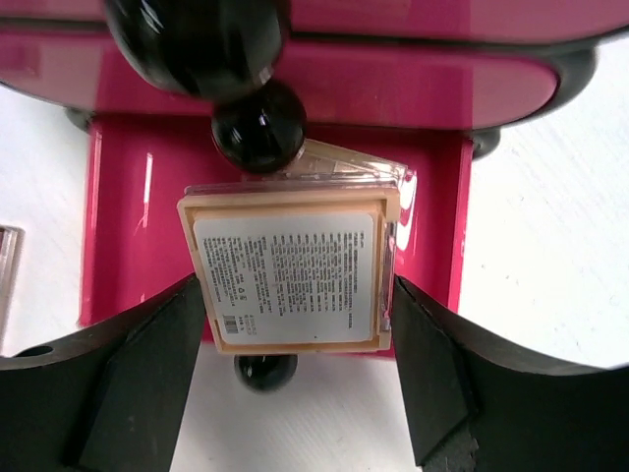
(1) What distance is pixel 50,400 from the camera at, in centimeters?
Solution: about 6.0 cm
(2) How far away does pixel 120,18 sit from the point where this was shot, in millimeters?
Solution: about 58 mm
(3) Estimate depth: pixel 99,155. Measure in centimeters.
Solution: about 17.3 cm
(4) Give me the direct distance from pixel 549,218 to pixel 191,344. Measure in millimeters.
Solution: about 195 mm
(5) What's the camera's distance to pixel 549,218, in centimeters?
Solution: about 21.0 cm
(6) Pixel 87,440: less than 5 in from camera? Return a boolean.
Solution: true
